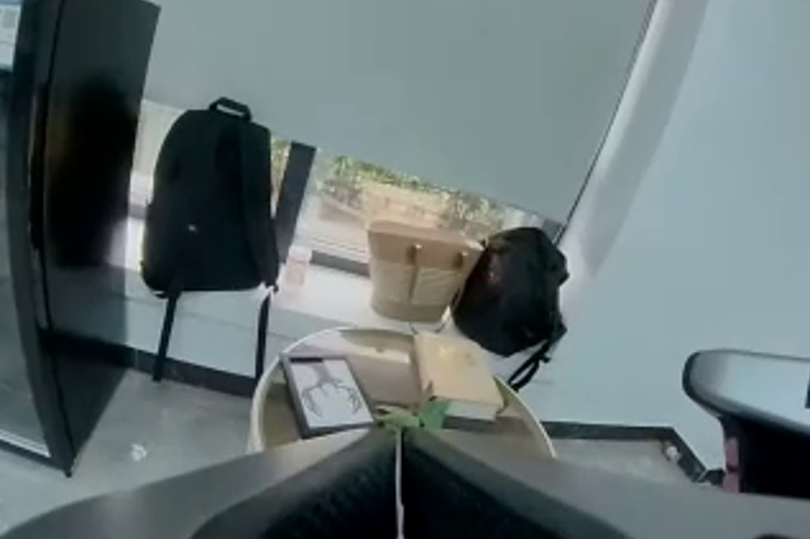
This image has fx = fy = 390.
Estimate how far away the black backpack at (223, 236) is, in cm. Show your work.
Real size ≈ 34.6 cm
Endpoints: (144, 243), (274, 233)
Size in pixels = √((274 − 144)² + (243 − 233)²) = 130 px
Distance = focal length × real size ÷ size in pixels = 390 × 34.6 ÷ 130 = 103.8 cm
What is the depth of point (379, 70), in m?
1.068
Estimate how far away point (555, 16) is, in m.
1.060
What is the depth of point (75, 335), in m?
0.732
